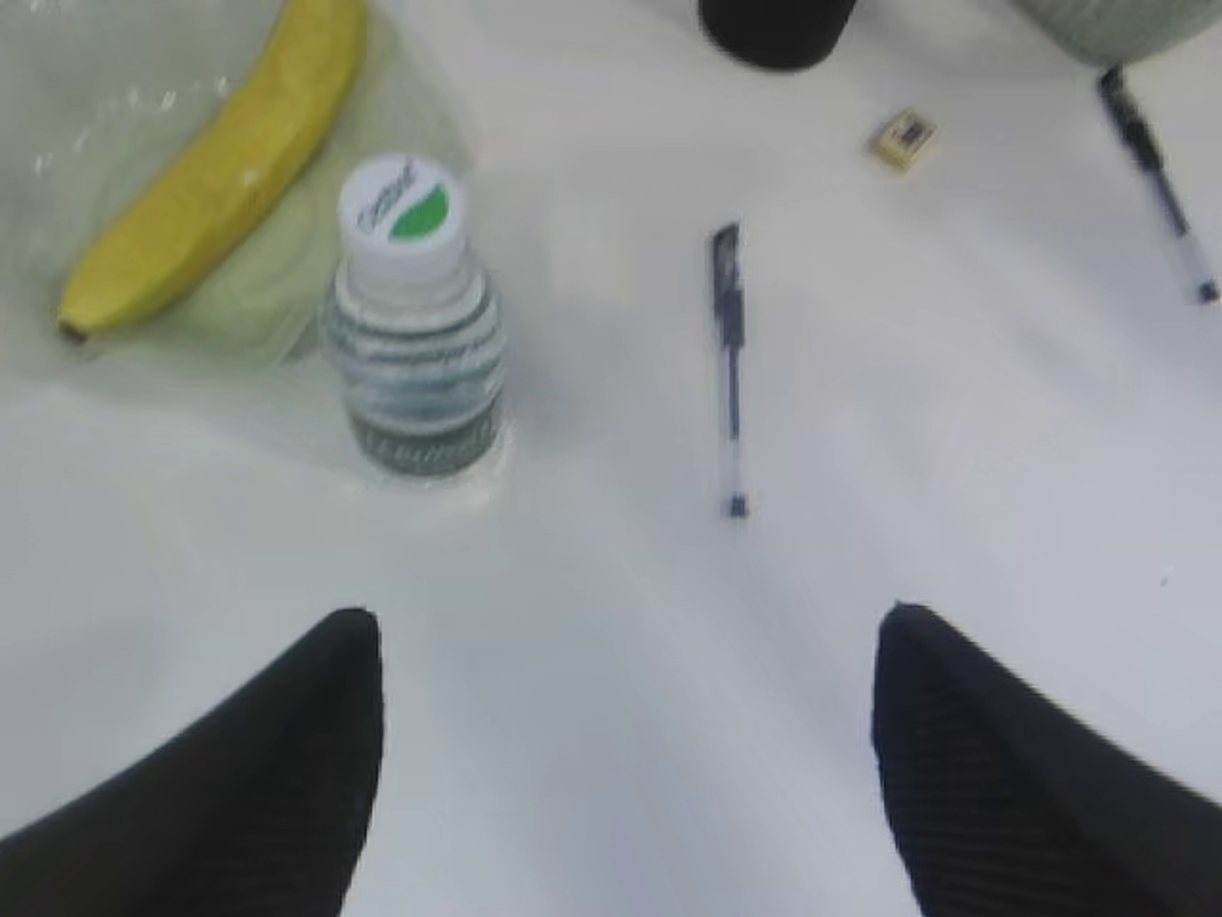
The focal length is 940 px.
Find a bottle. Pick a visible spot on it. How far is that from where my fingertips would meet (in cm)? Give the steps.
Where the fingertips would meet: at (628, 675), depth: about 12.0 cm
Bottle: at (411, 325), depth: about 27.3 cm
Ahead = object depth - fingertip depth = 27.3 - 12.0 = 15.3 cm
Right of the fingertips: about -6.0 cm
Down from the fingertips: about -6.1 cm
Distance = sqrt(ahead^2 + right^2 + down^2) = sqrt(15.3^2 + (-6.0)^2 + (-6.1)^2) = 17.5 cm
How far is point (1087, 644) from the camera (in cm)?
40.9
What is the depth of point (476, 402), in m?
0.313
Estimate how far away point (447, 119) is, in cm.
45.2
